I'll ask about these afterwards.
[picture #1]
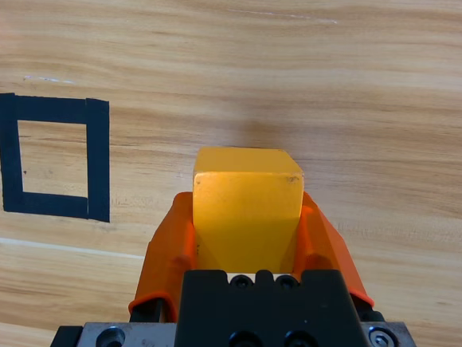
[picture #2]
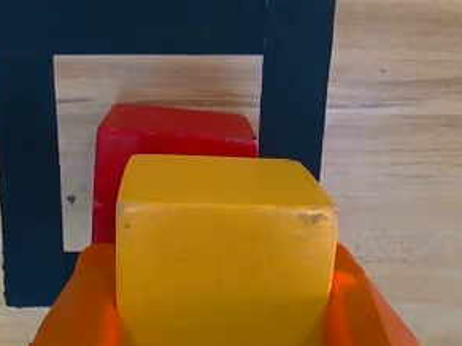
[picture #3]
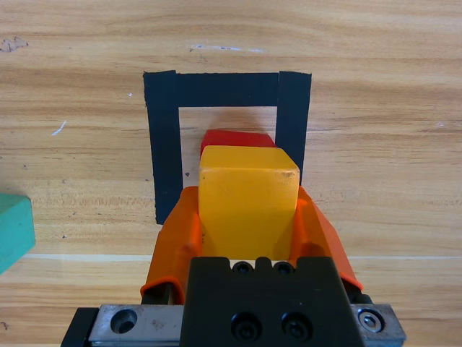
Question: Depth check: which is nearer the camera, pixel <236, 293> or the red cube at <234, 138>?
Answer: pixel <236, 293>

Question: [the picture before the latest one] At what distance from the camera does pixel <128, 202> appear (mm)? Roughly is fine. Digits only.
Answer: 117

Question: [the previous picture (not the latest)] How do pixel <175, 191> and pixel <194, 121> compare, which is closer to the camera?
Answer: pixel <175, 191>

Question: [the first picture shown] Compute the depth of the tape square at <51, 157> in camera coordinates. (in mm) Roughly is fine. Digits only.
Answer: 264

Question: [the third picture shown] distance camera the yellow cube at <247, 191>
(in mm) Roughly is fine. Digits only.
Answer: 120

